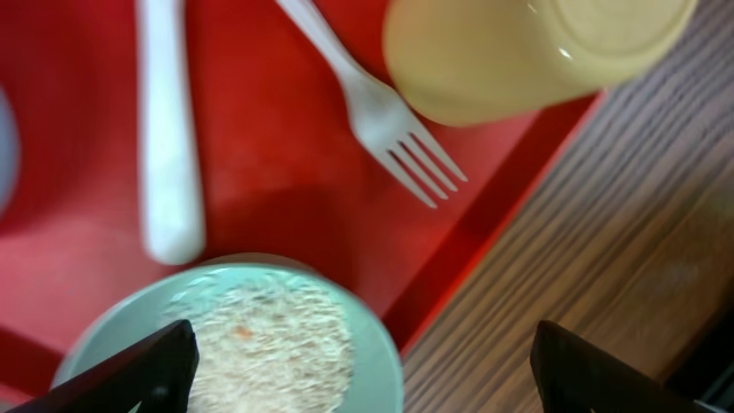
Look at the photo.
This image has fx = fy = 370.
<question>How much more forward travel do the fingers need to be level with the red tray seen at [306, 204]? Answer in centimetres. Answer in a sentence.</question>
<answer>Measured along the approach axis, the fingertips are short of the red tray seen at [306, 204] by 8.2 centimetres.</answer>
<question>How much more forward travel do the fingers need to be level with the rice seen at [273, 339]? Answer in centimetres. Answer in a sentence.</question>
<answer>Measured along the approach axis, the fingertips are short of the rice seen at [273, 339] by 5.5 centimetres.</answer>
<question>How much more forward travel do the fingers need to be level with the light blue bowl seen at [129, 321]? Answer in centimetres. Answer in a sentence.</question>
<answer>Measured along the approach axis, the fingertips are short of the light blue bowl seen at [129, 321] by 3.6 centimetres.</answer>
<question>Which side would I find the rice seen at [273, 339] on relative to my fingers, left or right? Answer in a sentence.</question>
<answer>To bring the tool in line with the rice seen at [273, 339], nudge it left.</answer>
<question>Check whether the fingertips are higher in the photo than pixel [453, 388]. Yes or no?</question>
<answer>Yes.</answer>
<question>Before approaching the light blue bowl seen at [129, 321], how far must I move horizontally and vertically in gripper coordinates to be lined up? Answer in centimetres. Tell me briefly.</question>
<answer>It's 9.0 centimetres left and 2.8 centimetres down.</answer>
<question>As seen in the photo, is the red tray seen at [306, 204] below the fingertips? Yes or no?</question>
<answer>No.</answer>
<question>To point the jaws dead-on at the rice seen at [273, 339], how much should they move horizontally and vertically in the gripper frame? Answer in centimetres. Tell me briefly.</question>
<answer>The gripper should go 4.2 centimetres left and 5.6 centimetres down.</answer>
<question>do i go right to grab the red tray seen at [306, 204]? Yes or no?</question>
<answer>No</answer>
